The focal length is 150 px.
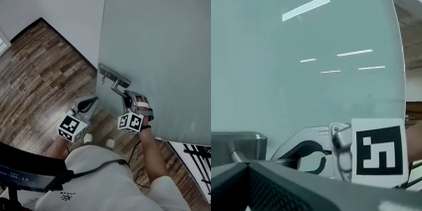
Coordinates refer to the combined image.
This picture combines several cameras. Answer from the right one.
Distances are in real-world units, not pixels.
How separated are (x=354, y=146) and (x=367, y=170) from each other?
0.107ft

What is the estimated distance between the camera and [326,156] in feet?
0.81

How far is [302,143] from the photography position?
0.838 feet

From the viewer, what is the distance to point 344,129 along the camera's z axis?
223 mm

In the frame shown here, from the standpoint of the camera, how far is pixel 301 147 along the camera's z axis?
0.25 meters

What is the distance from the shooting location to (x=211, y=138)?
0.21 m

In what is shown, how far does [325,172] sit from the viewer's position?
0.779 ft

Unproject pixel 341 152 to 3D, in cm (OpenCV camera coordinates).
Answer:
(3.7, 6.4, 22.3)

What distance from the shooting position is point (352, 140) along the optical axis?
0.21 metres

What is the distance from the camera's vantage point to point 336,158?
0.759 ft

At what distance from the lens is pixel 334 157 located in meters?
0.24

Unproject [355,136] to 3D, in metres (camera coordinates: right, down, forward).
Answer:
(0.050, 0.039, 0.208)

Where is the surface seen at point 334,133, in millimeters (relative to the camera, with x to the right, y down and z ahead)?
(26, 40, 238)
